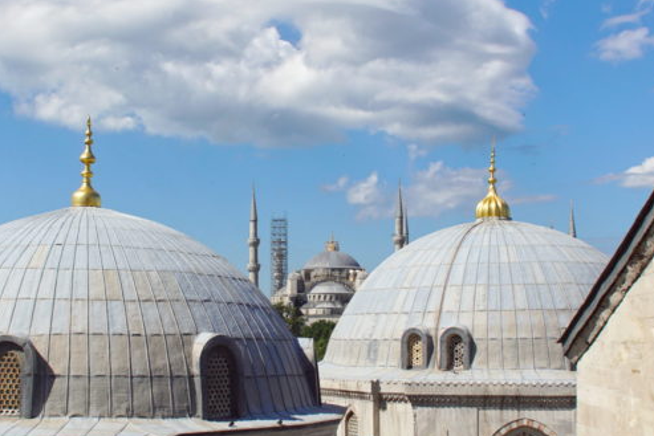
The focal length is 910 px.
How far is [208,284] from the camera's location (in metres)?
15.8

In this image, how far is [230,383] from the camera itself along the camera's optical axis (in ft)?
47.2

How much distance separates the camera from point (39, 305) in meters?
14.1

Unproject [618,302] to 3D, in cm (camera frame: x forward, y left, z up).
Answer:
(702, -219, -64)

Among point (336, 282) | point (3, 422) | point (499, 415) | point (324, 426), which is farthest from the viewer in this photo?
point (336, 282)

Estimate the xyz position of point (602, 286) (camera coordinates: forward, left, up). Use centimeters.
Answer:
(711, -210, -53)

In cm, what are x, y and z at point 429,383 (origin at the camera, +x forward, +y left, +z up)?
(1948, -215, -352)

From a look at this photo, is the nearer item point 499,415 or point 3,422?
point 3,422

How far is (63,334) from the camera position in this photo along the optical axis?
1373 cm

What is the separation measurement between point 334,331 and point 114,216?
921 cm

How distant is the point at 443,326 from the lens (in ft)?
69.0

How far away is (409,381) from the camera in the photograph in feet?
65.1

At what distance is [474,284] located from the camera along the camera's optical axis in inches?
851

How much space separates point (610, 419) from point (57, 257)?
10.4 meters

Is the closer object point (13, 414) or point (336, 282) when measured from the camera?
point (13, 414)

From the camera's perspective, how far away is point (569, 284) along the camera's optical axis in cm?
2134

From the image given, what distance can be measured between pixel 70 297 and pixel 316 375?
486 centimetres

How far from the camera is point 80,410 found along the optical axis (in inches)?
519

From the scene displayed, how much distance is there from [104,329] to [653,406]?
30.9 feet

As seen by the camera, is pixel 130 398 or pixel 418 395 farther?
pixel 418 395

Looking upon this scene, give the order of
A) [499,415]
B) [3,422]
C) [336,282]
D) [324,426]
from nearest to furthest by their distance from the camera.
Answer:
[3,422] → [324,426] → [499,415] → [336,282]

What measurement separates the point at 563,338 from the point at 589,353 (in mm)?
404

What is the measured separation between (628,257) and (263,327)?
9995mm
